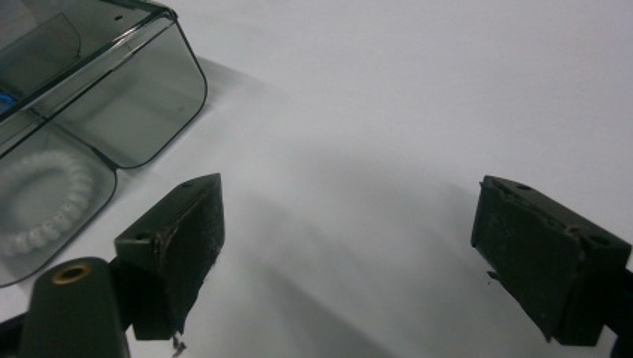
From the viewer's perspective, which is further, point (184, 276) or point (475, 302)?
point (475, 302)

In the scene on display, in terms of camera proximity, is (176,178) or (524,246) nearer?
(524,246)

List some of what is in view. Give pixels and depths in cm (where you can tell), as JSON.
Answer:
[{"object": "box", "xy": [112, 96], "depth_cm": 12.4}, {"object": "white bead bracelet", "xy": [41, 202]}]

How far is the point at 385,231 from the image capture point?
0.12 meters

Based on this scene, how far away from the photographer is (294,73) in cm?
17.6

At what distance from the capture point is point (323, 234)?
122mm

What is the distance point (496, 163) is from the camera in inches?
5.08

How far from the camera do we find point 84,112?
0.12m

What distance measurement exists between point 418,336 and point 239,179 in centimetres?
9.1

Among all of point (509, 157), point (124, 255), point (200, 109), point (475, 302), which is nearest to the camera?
point (124, 255)

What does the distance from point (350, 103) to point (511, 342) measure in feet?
0.37

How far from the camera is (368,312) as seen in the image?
105 mm

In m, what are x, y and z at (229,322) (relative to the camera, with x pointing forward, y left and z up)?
(0.109, 0.029, -0.049)

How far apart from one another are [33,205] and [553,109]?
0.23m

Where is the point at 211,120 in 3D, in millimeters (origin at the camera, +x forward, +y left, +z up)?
(164, 53, 30)

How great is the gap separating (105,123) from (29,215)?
56 millimetres

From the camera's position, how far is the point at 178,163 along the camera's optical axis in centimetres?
15.1

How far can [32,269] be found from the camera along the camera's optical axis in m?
0.12
